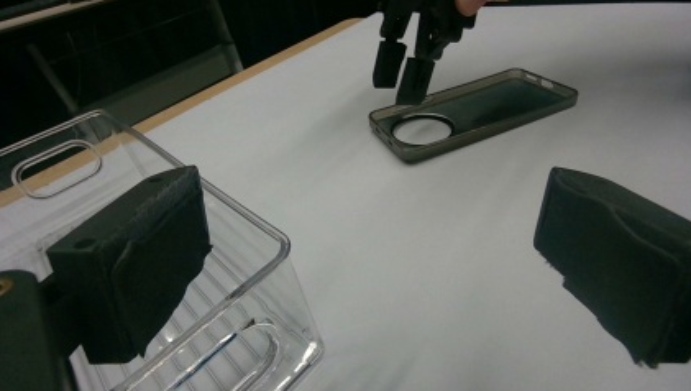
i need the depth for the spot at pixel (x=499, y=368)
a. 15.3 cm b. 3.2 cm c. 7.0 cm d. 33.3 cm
a
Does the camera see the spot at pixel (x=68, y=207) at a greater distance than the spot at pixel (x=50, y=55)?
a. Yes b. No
b
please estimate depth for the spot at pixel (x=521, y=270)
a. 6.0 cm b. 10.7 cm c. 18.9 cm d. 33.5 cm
c
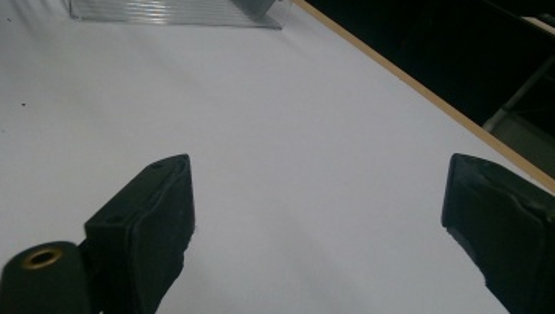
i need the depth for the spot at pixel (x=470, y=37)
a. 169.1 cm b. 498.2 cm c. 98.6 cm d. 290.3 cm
a
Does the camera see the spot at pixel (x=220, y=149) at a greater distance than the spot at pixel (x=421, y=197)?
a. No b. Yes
a
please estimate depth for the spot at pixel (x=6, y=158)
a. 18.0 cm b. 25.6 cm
a
